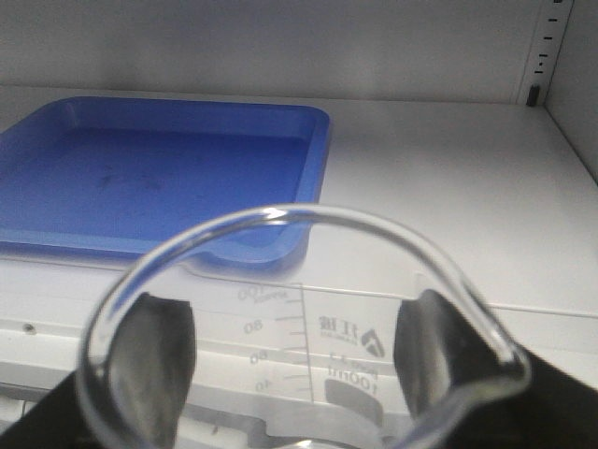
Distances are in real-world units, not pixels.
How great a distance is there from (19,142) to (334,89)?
36.7 cm

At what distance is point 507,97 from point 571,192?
0.665 feet

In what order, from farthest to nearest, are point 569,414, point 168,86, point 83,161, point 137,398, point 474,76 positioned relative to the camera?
point 168,86, point 474,76, point 83,161, point 137,398, point 569,414

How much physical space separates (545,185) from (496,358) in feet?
1.282

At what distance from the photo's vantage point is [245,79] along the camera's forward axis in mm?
616

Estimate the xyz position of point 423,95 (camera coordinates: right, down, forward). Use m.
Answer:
(0.160, -0.144, 0.591)

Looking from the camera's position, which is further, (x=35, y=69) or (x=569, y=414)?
(x=35, y=69)

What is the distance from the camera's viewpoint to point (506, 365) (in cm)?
8.2

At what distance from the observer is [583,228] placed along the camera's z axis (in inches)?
14.56

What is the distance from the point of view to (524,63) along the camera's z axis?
54.8 centimetres

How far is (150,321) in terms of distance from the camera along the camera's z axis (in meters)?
0.101

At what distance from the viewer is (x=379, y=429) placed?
0.197 m

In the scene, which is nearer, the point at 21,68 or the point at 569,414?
the point at 569,414

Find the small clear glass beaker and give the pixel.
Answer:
(279, 217)

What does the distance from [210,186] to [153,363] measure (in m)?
0.337

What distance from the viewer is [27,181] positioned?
0.441 m

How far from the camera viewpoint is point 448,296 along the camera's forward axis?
0.103 meters

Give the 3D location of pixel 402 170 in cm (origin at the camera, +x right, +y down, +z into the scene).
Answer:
(10.1, -3.7, 45.1)
